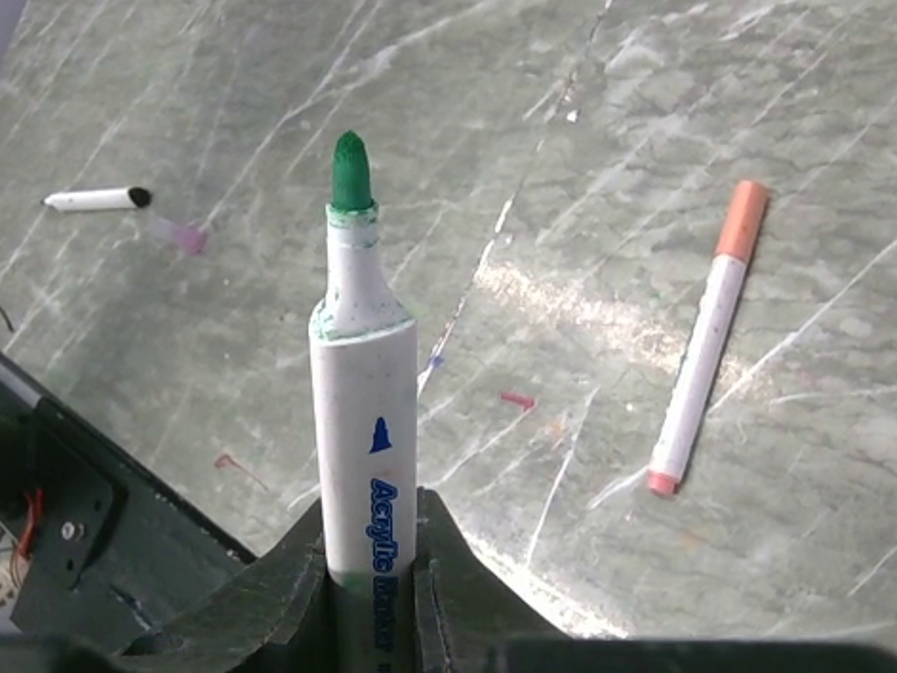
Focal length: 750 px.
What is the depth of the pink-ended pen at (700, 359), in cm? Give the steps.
Physical size ≈ 12.3 cm
Edges: (659, 494), (756, 183)
Size in pixels = sqrt((756 - 659)^2 + (494 - 183)^2) = 326 px
Depth = focal length * physical size / size in pixels = 750 * 12.3 / 326 = 28.3 cm
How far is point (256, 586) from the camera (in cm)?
9.5
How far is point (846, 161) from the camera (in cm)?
27.4
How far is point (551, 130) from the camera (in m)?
0.338
